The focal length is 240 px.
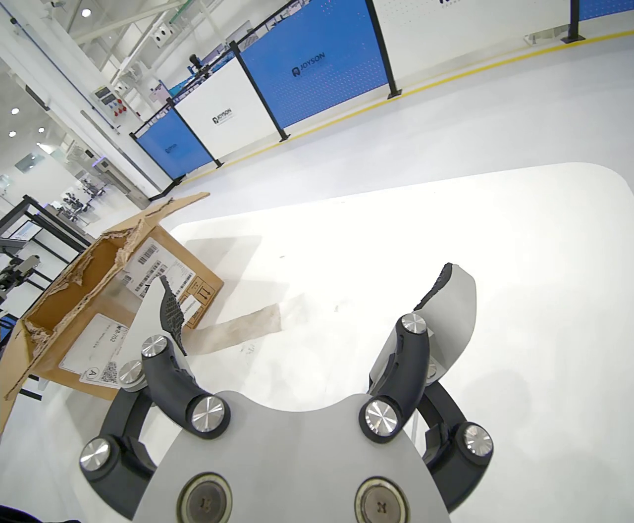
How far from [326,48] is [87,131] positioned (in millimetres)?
4073

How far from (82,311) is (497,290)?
18.03 inches

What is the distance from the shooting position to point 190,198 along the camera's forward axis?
41.8 cm

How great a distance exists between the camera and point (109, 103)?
396.4 cm

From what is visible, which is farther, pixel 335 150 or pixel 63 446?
pixel 335 150

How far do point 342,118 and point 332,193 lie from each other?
1458 mm

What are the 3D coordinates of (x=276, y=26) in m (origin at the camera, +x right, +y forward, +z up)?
(-0.249, 2.290, 2.361)

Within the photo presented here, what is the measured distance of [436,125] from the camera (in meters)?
1.704

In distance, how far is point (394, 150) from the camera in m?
1.749

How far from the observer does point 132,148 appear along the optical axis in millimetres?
4342

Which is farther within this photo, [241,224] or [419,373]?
[241,224]

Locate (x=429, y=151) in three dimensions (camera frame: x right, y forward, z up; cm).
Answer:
(86.3, 154.5, 70.7)

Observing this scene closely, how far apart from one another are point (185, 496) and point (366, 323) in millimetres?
243

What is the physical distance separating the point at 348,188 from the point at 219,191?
81.04 inches

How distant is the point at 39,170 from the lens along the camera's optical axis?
4.102 m

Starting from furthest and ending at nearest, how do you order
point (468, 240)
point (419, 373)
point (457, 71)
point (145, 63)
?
point (145, 63), point (457, 71), point (468, 240), point (419, 373)

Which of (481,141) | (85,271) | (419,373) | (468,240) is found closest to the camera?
(419,373)

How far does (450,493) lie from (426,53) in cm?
304.0

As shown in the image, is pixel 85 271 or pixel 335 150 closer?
pixel 85 271

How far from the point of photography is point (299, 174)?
2280 mm

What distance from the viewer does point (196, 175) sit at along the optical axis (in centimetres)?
444.0

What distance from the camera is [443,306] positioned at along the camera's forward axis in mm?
85

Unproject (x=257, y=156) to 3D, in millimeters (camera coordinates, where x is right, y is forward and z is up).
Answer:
(-627, 3310, 1390)
